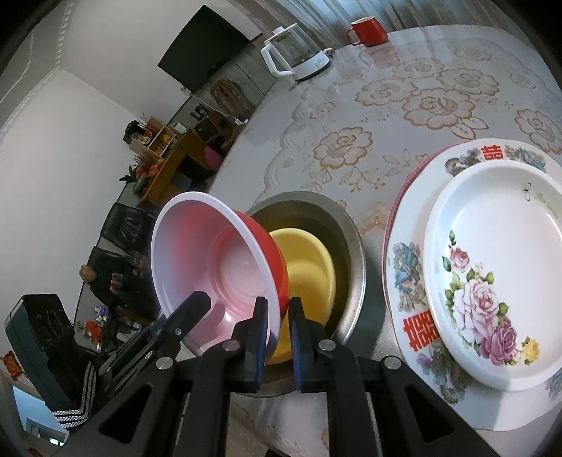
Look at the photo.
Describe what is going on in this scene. A black gripper is holding a pink bowl by its rim over a table with a floral cloth. A metal bowl with a yellow one inside it sits just behind, and decorated plates are stacked to the right. A red mug and a clear jug stand toward the far end of the table.
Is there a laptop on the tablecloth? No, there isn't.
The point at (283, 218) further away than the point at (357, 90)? no
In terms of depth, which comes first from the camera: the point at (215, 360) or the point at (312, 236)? the point at (215, 360)
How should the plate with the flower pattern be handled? Gently, keeping it level.
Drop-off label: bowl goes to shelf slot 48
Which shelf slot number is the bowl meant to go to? The bowl is meant to go to shelf slot 48.
